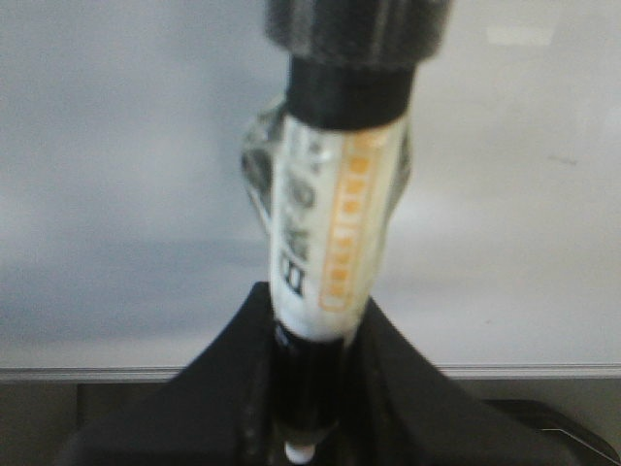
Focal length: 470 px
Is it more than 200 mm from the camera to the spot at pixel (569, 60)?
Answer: No.
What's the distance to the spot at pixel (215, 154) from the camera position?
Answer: ~115 mm.
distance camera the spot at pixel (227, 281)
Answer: ~165 mm.
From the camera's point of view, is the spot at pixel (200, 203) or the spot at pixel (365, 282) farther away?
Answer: The spot at pixel (200, 203).
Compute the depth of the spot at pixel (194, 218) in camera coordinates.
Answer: ~136 mm.
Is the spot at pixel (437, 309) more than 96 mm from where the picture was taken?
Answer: Yes.
